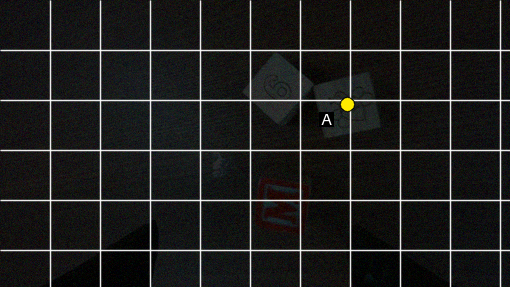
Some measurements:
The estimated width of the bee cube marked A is 30 mm.
